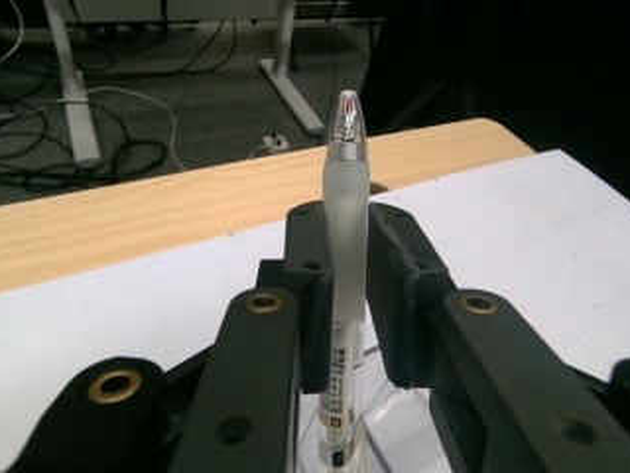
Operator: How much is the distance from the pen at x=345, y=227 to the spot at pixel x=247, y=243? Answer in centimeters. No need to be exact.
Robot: 22cm
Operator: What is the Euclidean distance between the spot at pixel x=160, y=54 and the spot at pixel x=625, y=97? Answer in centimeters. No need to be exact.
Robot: 160cm
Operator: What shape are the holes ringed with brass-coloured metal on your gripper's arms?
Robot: The brass-ringed holes are round.
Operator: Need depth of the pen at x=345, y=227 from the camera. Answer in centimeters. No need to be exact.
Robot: 10cm
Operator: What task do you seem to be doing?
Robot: Picking up or placing a pen
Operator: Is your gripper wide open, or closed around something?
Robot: Closed around something
